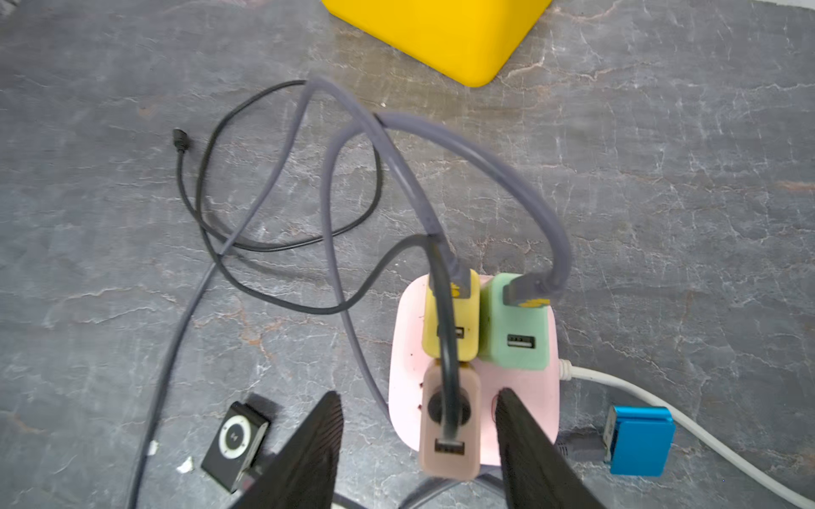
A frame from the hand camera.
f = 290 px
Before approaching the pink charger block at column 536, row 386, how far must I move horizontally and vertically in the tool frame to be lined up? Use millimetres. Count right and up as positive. (64, -42)
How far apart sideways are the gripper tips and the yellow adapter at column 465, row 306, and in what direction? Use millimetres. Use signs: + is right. 23
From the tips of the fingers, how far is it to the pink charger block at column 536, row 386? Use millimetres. 89
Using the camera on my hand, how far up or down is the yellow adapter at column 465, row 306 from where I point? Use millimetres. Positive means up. 6
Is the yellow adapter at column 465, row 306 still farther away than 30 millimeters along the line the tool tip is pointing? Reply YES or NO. YES.
